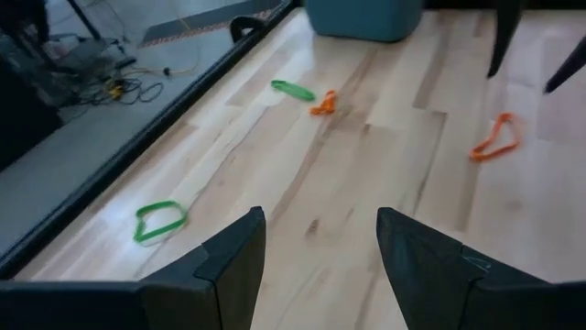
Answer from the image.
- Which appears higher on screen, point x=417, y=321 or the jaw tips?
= the jaw tips
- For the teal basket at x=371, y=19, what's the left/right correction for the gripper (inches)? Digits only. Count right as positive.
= +4.2
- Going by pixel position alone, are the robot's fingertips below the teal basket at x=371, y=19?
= yes
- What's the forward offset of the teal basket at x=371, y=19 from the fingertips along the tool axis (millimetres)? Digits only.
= 412
